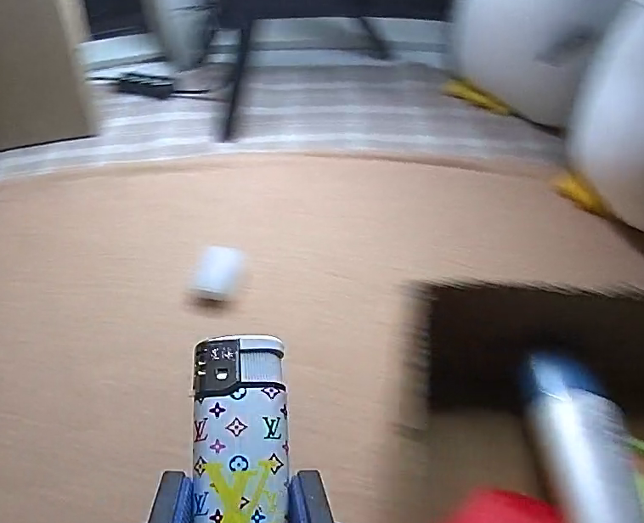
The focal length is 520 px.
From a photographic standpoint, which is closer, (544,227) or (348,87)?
(544,227)

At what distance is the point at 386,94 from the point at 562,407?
315 millimetres

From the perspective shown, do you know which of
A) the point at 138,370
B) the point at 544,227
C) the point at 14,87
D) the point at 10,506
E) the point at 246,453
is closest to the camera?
the point at 246,453

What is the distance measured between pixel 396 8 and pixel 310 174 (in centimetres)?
25.7

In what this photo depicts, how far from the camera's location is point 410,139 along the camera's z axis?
0.39 meters

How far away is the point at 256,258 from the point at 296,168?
8.7 cm

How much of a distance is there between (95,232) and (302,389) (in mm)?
180

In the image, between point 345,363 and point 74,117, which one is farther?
point 74,117

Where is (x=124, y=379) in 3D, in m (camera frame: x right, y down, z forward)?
(-0.101, 0.059, 0.250)

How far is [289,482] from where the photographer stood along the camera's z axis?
0.11m

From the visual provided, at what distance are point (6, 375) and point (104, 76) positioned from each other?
34.1 centimetres

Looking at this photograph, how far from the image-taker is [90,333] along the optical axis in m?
0.27

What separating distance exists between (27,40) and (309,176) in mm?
253

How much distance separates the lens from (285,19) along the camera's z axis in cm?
49.3

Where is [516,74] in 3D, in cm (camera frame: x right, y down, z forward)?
(15.6, -15.1, 37.8)

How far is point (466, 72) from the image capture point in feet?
1.37

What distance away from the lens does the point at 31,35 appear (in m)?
0.34

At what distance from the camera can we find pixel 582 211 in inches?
13.21

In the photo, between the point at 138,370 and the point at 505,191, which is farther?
the point at 505,191

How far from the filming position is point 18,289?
292 mm

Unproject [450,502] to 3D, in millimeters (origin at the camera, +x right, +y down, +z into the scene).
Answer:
(59, 100, 204)

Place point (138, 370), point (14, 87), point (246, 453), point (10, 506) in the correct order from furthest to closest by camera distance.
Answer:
point (14, 87) → point (138, 370) → point (10, 506) → point (246, 453)

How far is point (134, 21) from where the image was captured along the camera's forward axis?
18.85 inches
